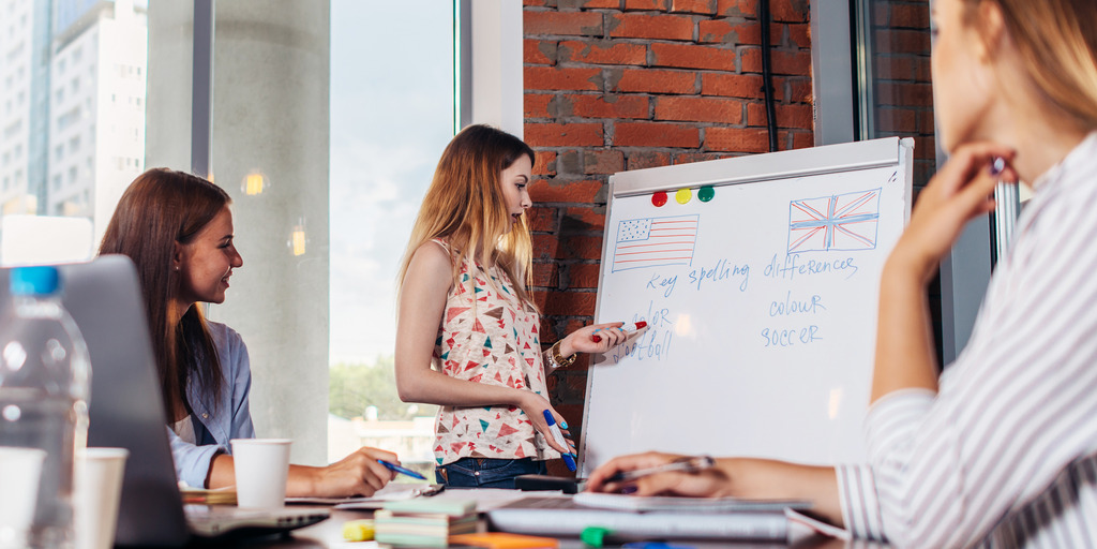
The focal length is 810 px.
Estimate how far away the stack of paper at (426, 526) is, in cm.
78.4
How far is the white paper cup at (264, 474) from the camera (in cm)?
97.0
